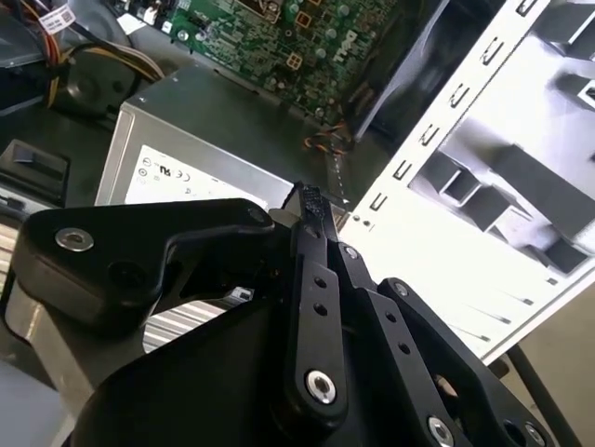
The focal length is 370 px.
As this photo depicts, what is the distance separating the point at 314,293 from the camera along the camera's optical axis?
0.09 metres

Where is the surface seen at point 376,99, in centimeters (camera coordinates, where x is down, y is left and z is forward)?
(-6.6, -4.3, 19.6)

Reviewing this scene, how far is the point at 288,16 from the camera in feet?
0.97

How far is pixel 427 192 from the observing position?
1.278 feet

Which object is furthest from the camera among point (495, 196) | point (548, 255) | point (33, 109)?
point (548, 255)

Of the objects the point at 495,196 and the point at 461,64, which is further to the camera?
the point at 495,196

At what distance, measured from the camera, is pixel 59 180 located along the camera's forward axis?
0.22 meters

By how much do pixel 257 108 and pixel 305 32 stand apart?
74 millimetres

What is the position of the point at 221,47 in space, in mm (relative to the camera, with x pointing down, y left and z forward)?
(-148, 63, 309)

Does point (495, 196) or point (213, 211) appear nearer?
point (213, 211)

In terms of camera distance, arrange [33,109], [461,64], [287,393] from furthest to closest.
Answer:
[33,109] → [461,64] → [287,393]

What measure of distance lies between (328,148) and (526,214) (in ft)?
0.71

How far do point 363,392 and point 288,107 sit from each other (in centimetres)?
30.3

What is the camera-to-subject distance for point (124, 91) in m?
0.34

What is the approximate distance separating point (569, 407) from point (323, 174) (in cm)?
249.2

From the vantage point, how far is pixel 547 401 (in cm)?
138.6

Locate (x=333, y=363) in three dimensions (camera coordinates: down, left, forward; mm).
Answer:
(26, -7, 69)

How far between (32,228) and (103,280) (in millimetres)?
18

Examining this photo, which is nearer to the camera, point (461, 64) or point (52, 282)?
point (52, 282)

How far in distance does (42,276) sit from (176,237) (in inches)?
1.09

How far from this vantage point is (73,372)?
0.06m

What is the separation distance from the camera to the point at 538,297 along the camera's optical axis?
475 mm

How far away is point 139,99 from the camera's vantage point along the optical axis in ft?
0.67
